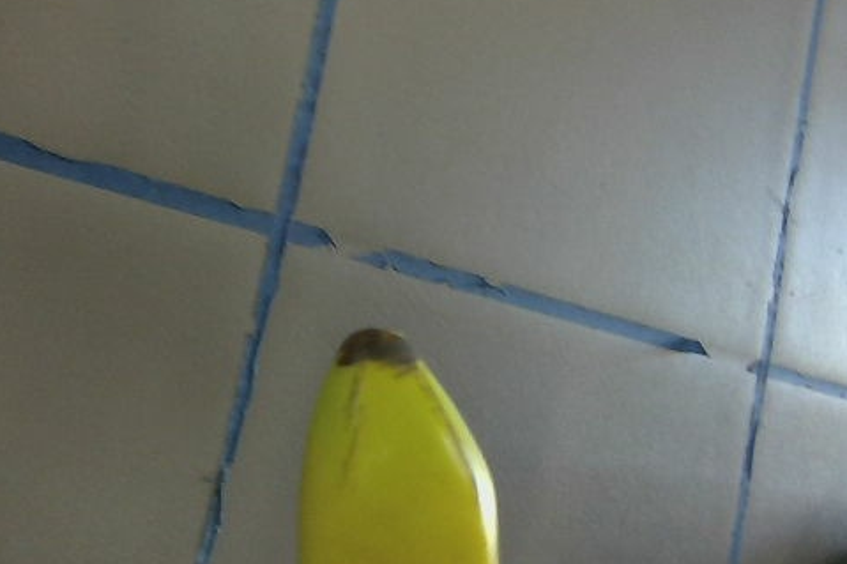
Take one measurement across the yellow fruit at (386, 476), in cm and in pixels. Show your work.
Real size ≈ 3.4 cm
Edge pixels: (303, 476), (490, 476)
Size in pixels = 490 − 303 = 187 px
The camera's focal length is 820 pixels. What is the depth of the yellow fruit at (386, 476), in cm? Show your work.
Distance = focal length × real size ÷ size in pixels = 820 × 3.4 ÷ 187 = 14.9 cm
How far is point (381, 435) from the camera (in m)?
0.146
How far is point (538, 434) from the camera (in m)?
0.453
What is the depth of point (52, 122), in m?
0.311
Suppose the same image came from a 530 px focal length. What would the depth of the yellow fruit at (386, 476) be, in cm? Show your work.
Distance = focal length × real size ÷ size in pixels = 530 × 3.4 ÷ 187 = 9.6 cm
